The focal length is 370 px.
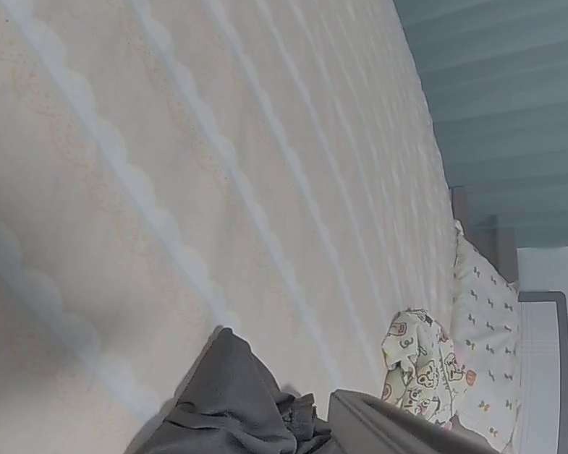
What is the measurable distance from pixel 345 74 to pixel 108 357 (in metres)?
0.46

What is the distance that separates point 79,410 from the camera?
0.479 ft

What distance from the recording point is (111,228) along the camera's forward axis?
0.17 m

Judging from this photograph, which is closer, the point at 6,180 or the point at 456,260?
the point at 6,180

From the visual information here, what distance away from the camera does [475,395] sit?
3.646ft

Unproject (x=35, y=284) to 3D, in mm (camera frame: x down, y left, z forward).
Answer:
(25, 101, 132)

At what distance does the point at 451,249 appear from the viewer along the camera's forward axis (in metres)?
1.34

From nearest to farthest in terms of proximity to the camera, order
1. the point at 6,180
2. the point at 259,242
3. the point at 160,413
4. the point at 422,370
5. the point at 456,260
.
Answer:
1. the point at 6,180
2. the point at 160,413
3. the point at 259,242
4. the point at 422,370
5. the point at 456,260

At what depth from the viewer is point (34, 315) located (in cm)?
13.0

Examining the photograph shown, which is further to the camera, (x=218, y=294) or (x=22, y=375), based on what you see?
(x=218, y=294)

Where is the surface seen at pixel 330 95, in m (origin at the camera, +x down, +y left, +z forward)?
(-0.150, -0.058, 0.436)

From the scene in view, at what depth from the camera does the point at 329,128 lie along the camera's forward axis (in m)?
0.42

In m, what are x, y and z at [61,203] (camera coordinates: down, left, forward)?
(-0.010, 0.096, 0.145)

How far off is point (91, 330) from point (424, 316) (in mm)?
621

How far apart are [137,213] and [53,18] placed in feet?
0.36

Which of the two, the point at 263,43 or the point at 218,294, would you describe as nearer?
the point at 218,294

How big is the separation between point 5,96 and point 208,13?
174 mm

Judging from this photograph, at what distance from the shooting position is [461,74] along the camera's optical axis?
4.613 feet

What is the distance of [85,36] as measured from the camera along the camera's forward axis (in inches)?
6.18

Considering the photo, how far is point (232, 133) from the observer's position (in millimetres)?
262

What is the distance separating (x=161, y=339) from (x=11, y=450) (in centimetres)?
9.6

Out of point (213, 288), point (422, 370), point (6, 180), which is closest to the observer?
point (6, 180)

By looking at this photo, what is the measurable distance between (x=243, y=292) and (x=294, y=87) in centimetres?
20.7
